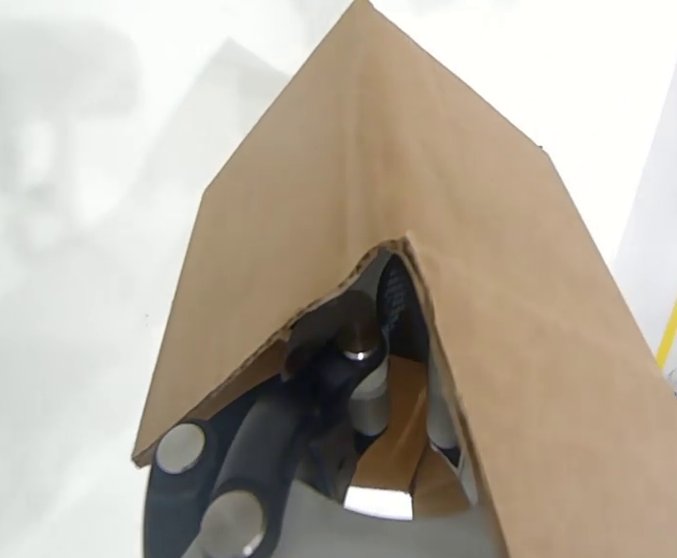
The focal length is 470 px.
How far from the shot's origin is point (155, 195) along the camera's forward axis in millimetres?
250

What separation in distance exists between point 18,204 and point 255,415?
0.695ft

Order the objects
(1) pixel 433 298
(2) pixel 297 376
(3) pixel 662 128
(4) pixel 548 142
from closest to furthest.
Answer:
(1) pixel 433 298 < (2) pixel 297 376 < (4) pixel 548 142 < (3) pixel 662 128

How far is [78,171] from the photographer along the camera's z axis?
0.234m

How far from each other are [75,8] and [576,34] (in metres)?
0.288

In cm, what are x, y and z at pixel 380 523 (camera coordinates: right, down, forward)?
(0.5, 3.3, 6.7)

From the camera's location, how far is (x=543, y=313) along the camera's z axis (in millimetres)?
72

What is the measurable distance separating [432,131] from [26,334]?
0.834 ft

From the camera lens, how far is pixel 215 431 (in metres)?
0.084

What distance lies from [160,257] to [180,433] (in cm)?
19.7

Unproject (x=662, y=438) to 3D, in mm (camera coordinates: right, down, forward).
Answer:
(52, 27, 72)

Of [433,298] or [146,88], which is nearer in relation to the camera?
[433,298]

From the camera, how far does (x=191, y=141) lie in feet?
0.795

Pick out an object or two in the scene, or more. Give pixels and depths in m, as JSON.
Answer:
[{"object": "carton", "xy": [404, 184], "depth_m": 0.068}]

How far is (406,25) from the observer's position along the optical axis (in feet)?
0.803

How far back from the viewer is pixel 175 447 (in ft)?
0.272

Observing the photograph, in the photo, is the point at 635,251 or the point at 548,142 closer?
the point at 548,142

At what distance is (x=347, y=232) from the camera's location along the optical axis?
2.76 inches
